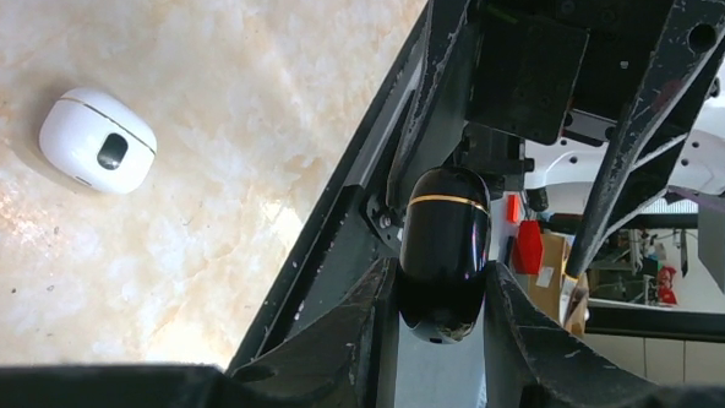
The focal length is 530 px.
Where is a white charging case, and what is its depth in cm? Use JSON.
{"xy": [96, 139], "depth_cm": 25.8}
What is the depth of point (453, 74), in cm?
18.5
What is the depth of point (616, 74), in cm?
21.0
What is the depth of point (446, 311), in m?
0.126
